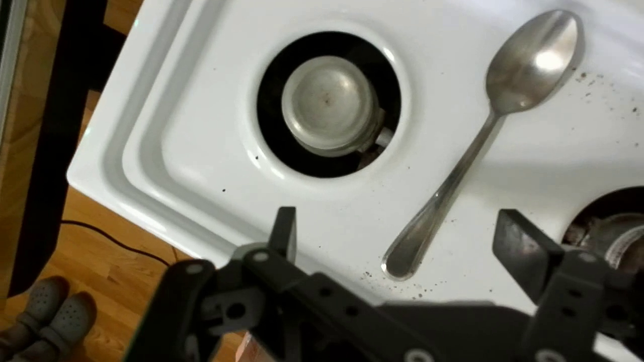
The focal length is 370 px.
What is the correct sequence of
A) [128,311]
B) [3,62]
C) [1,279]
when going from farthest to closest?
[128,311] → [1,279] → [3,62]

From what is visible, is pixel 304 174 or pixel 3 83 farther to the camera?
pixel 3 83

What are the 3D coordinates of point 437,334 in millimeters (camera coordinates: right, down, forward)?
(26, 35, 85)

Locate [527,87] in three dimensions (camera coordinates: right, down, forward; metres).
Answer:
(0.131, -0.062, 0.240)

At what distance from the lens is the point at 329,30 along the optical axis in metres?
0.260

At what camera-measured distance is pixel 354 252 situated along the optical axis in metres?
0.264

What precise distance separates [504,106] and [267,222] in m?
0.182

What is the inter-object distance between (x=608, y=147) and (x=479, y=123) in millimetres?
80

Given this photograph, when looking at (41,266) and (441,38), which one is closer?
(441,38)

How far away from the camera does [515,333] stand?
86 mm

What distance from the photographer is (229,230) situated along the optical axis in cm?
26.9

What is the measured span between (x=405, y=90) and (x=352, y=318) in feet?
0.659

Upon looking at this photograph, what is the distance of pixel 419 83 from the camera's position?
0.828 ft

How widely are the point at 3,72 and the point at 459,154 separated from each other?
0.414 meters

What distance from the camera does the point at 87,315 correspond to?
1.396 meters

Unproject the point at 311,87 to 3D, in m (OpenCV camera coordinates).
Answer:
(-0.009, -0.063, 0.246)

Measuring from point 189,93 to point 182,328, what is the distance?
0.230m

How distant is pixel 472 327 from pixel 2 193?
0.474 metres

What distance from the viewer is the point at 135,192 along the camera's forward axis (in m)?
0.270

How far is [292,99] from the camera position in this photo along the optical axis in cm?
24.6

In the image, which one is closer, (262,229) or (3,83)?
(262,229)

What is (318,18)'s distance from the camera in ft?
0.856

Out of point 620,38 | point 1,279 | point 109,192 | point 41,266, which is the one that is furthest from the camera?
point 41,266
